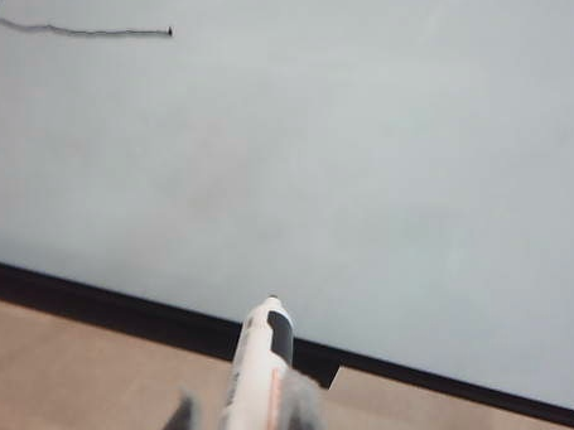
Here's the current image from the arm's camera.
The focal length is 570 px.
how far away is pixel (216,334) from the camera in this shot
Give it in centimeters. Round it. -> 44 cm
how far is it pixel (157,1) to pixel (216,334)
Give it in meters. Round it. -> 0.24 m
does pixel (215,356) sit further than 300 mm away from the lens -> yes
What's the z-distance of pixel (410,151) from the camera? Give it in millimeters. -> 323 mm
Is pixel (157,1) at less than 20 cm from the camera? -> no
